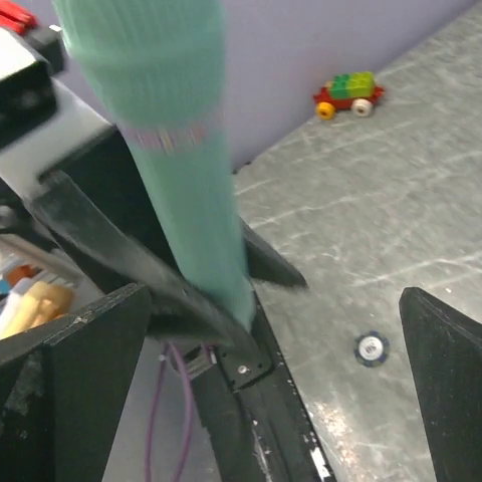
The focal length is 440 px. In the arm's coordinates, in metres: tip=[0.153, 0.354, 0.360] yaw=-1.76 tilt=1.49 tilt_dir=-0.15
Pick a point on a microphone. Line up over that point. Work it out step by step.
Microphone: at (167, 131)
Going straight down, the gripper lands at: (447, 452)
Error right in the picture: about -0.011 m
Error up in the picture: about 0.034 m
Picture right, in the arm's axes = (cos(yaw), sin(yaw)) = (cos(-1.76), sin(-1.76)) = (-0.188, -0.982)
Picture up, in the arm's axes = (-sin(yaw), cos(yaw)) = (0.982, -0.188)
Move = error right * picture right + error up * picture up = -0.011 * (-0.188, -0.982) + 0.034 * (0.982, -0.188) = (0.035, 0.004) m
New position = tip + move = (0.153, 0.354) + (0.035, 0.004) = (0.188, 0.358) m
Distance to move = sqrt(0.035^2 + 0.004^2) = 0.035 m
Lined up before moving (within 0.02 m)? 0.035 >= 0.02, so no
